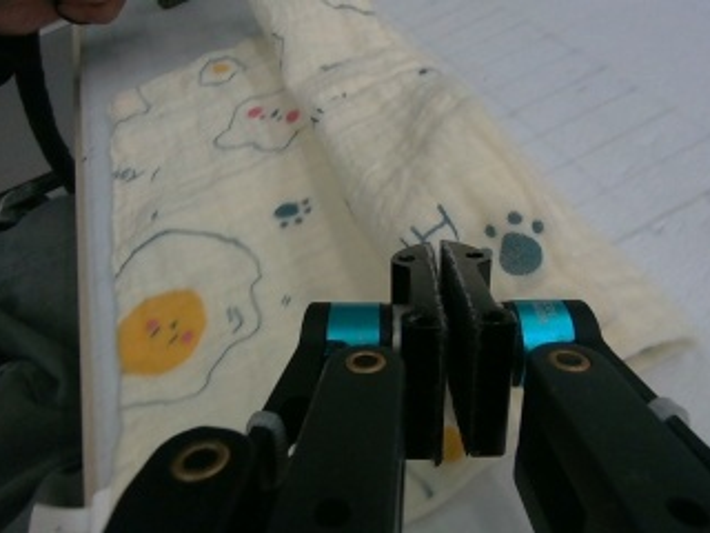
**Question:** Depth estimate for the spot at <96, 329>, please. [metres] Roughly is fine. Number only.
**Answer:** 0.19

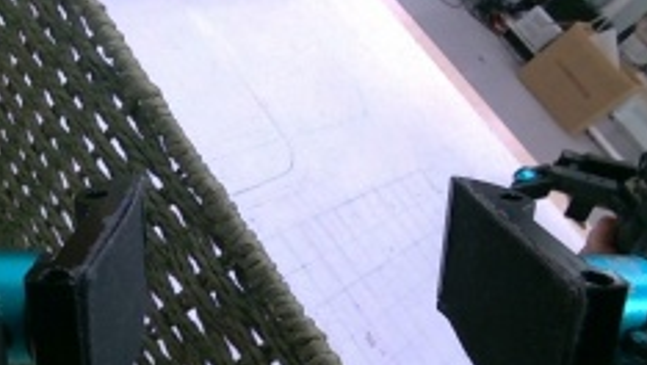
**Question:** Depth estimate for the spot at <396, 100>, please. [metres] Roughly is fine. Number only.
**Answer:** 0.58

